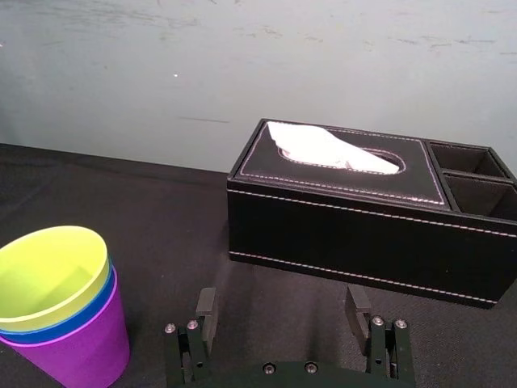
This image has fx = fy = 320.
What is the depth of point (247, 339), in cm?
24.8
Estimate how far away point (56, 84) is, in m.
0.703
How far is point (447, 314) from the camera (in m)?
0.270
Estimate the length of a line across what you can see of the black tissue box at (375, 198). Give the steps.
True size ≈ 14.8 cm
Edges: (364, 283), (384, 134)
Size in the image = √((384 − 364)² + (283 − 134)²) = 150 px
